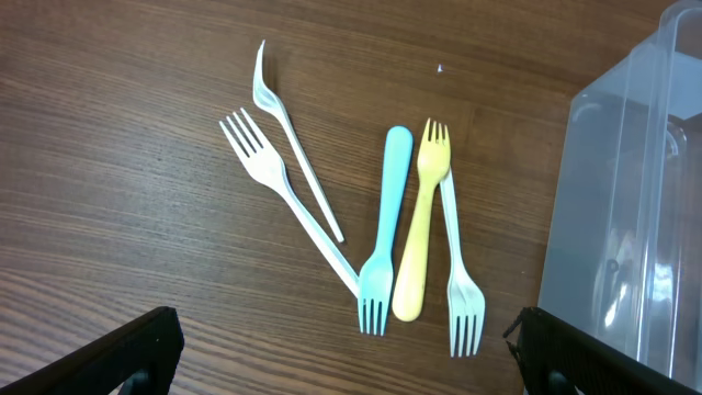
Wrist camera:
### Tell me how far into the scene the spot at (382, 171) sits, measured from the camera. A rough figure will do.
28 cm.

### What distance is there between the spot at (357, 290) and the spot at (382, 171)? A rough figure will do.
9 cm.

### Please verify whether the lens is less than 10 cm from the spot at (371, 148). Return a boolean.
False

